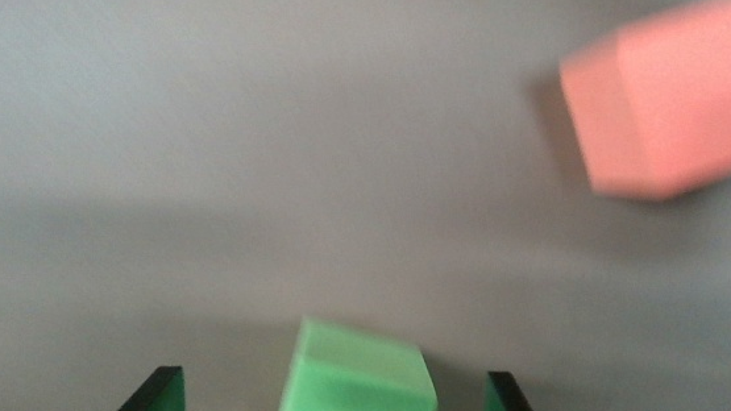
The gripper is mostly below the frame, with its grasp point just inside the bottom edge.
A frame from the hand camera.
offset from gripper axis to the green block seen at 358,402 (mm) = 7 to the right / 20 down
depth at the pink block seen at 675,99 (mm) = 195
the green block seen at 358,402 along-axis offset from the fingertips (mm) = 37
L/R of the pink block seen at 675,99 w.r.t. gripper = right
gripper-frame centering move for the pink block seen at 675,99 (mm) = 129 to the right / 99 up
